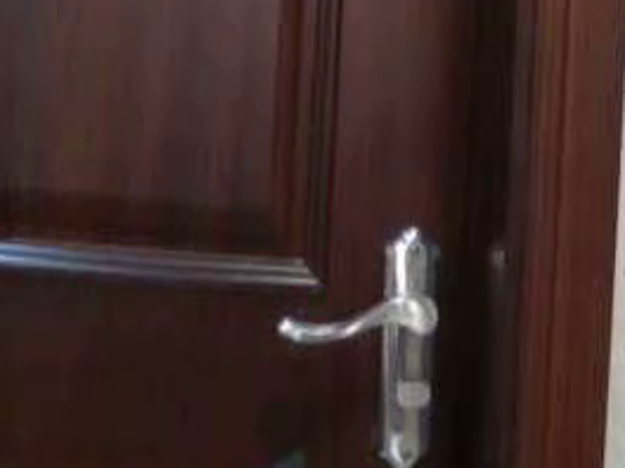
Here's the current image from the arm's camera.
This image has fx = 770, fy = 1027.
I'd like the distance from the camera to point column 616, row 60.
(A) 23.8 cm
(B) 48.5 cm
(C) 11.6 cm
B
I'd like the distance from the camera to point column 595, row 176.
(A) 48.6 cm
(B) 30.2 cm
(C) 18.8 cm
A
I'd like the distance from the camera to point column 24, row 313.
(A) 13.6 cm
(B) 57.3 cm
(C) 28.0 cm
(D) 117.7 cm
B
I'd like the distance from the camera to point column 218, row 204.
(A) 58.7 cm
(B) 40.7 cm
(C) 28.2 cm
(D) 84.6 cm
A
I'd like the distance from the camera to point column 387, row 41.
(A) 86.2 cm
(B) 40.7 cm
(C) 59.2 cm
C
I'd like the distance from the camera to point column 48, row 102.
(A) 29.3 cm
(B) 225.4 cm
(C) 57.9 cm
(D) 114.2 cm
C
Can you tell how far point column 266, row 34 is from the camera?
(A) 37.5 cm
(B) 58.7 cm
B
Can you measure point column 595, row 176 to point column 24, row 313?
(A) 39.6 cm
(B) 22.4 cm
A
